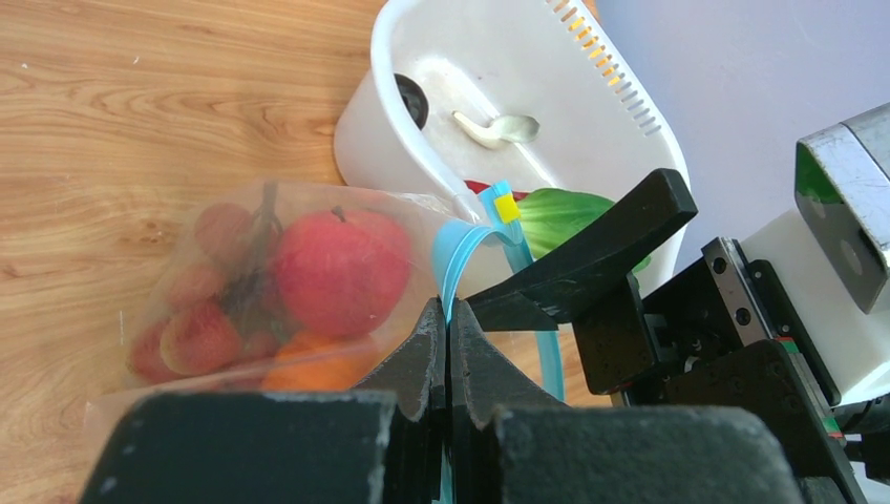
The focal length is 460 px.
Of the wooden table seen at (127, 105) and the red apple, nearest the camera position is the red apple.
In reality, the red apple is 7.1 centimeters wide.
